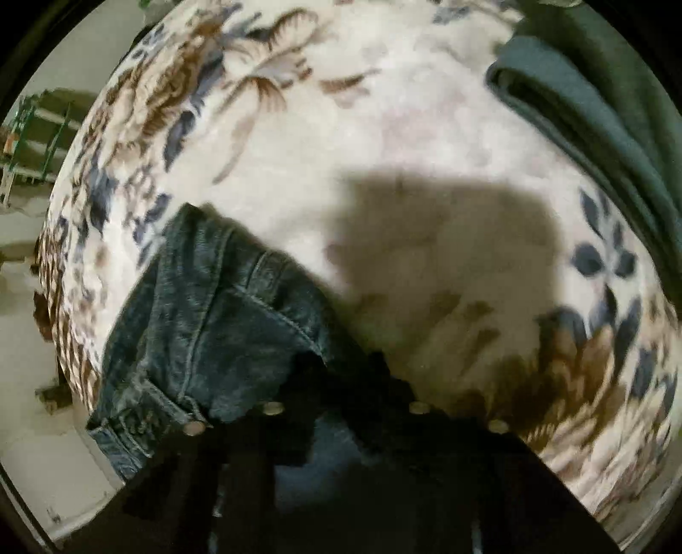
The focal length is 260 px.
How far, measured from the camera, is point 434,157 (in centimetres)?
10.3

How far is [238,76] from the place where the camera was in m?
0.13

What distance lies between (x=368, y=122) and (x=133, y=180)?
18.8 centimetres

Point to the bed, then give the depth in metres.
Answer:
[383, 128], 0.108 metres

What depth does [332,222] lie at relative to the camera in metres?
0.11

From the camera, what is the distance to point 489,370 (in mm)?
100

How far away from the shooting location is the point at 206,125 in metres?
0.13

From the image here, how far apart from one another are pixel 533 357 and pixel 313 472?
0.12 meters

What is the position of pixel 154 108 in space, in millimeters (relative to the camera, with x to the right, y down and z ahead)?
(-169, -159, 146)

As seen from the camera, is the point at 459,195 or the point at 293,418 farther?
the point at 459,195

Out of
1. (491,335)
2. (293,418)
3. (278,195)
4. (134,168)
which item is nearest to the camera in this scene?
(293,418)

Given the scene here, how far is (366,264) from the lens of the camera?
4.39 inches

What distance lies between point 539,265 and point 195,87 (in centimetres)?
25.8

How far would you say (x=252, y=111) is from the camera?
0.411 ft

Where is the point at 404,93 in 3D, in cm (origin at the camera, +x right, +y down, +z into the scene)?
(3.1, -9.7, 10.3)

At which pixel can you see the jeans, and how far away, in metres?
[204, 324], 0.122 metres

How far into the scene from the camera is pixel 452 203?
102mm

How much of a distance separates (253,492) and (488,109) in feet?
0.57

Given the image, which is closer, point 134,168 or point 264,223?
point 264,223
